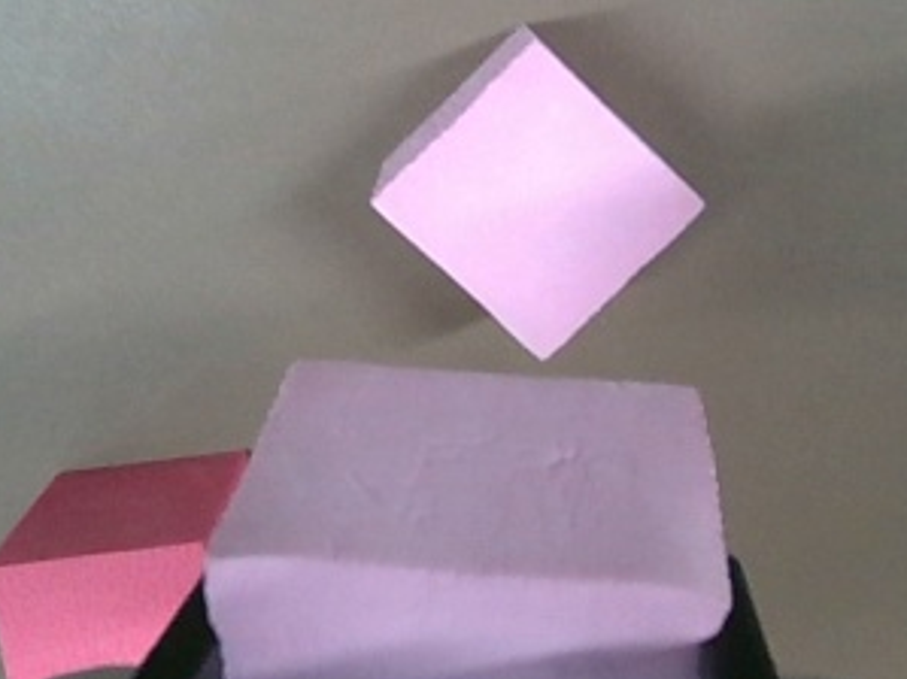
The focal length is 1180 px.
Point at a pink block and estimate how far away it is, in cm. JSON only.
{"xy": [523, 189], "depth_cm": 29.9}
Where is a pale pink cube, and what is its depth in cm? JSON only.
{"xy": [468, 577], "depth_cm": 12.7}
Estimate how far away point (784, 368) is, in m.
0.380
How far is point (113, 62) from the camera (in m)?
0.343
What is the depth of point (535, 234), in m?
0.302
